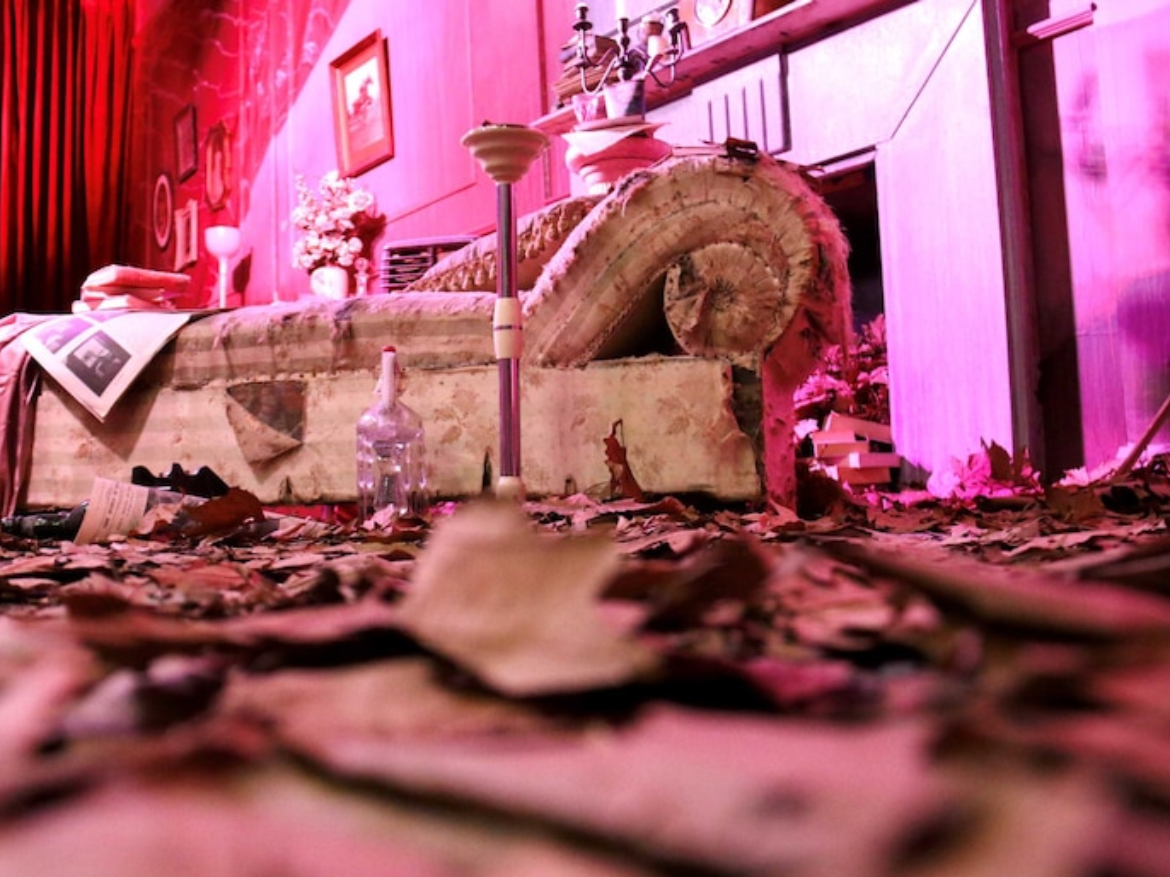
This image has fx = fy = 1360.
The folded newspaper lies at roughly 257 cm from the camera.
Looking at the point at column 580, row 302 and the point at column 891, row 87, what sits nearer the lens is the point at column 580, row 302.
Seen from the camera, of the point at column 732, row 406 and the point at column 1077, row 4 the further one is the point at column 1077, row 4.
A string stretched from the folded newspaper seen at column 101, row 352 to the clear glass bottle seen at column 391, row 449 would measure 68 cm.
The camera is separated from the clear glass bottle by 225 cm.
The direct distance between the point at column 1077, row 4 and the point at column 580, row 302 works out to 147 cm.
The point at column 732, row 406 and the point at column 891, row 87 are 145 cm apart.
